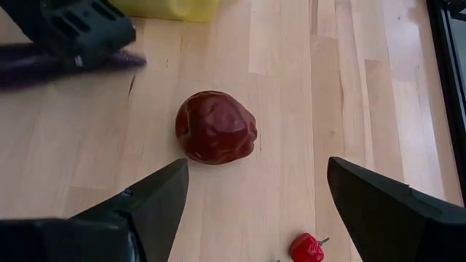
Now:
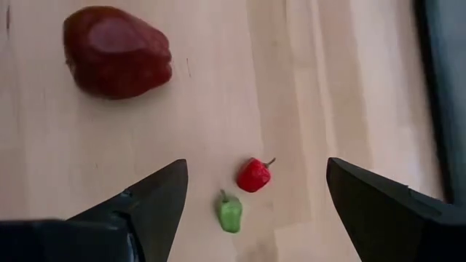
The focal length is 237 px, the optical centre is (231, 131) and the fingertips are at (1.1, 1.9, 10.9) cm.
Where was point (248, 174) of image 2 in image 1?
[303, 249]
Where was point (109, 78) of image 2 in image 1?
[212, 149]
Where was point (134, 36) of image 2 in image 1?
[238, 119]
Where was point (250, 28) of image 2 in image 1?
[312, 117]
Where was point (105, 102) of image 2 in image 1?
[196, 164]
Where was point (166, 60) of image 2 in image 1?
[253, 140]
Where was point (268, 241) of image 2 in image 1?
out of view
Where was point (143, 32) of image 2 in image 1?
[244, 117]
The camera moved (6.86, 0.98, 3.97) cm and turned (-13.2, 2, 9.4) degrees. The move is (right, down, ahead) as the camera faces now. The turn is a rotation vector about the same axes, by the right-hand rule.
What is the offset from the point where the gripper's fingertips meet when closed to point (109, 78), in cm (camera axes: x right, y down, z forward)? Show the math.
In image 1: (212, 149)
Lens distortion: small
Corrected for the turn = (212, 149) rotated by (13.2, -2, -9.4) degrees = (202, 98)
Disparity in x = 202 - 109 = 93 px
Pixels from centre = 202 - 231 = -29 px
Depth = (focal length × move right - pixels from centre × move ahead) / disparity = (237 × 6.86 - (-29) × 3.97) / 93 = (1625.82 - (-115.13)) / 93 = 1740.95 / 93 = 18.7 cm
Right of the camera = (x - centre x) × depth / focal length = (109 - 231) × 18.7 / 237 = -9.6 cm
Down from the camera = (y - centre y) × depth / focal length = (78 - 131) × 18.7 / 237 = -4.2 cm
Offset = (right, down, depth) - fingertips = (-9.6, -4.2, 18.7) - (1.1, 1.9, 10.9) = (-10.7, -6.1, 7.8) cm
Between the fingers? no
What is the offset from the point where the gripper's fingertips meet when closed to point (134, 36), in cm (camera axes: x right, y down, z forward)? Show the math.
In image 1: (238, 119)
Lens distortion: small
Corrected for the turn = (238, 119) rotated by (13.2, -2, -9.4) degrees = (223, 63)
Disparity in x = 223 - 134 = 89 px
Pixels from centre = 223 - 231 = -8 px
Depth = (focal length × move right - pixels from centre × move ahead) / disparity = (237 × 6.86 - (-8) × 3.97) / 89 = (1625.82 - (-31.76)) / 89 = 1657.58 / 89 = 18.6 cm
Right of the camera = (x - centre x) × depth / focal length = (134 - 231) × 18.6 / 237 = -7.6 cm
Down from the camera = (y - centre y) × depth / focal length = (36 - 131) × 18.6 / 237 = -7.5 cm
Offset = (right, down, depth) - fingertips = (-7.6, -7.5, 18.6) - (1.1, 1.9, 10.9) = (-8.7, -9.4, 7.7) cm
Between the fingers? no
